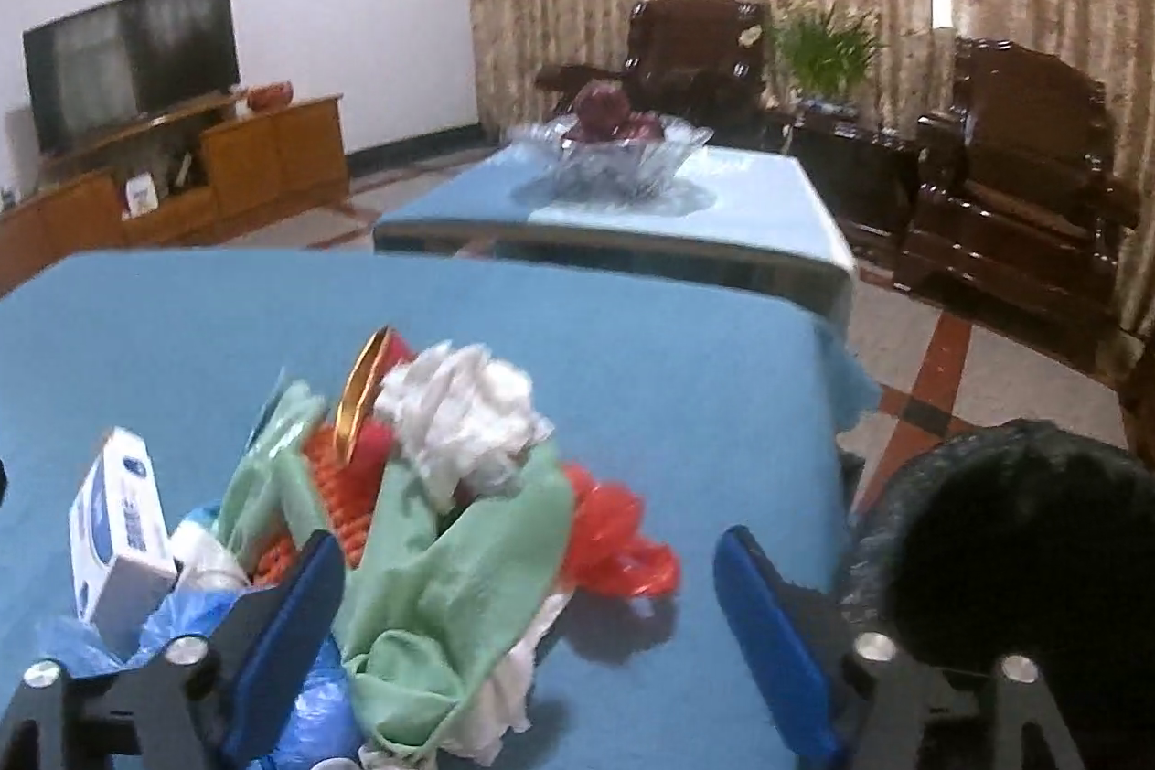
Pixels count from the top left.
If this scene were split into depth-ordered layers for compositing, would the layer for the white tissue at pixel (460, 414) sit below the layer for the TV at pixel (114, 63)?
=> no
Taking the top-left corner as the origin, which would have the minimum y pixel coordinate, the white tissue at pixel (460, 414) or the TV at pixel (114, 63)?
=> the TV
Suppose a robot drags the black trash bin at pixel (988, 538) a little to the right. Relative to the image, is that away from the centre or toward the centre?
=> away from the centre
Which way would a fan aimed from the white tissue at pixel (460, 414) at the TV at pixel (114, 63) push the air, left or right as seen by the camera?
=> left
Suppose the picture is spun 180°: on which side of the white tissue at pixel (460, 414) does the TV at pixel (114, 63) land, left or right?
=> right
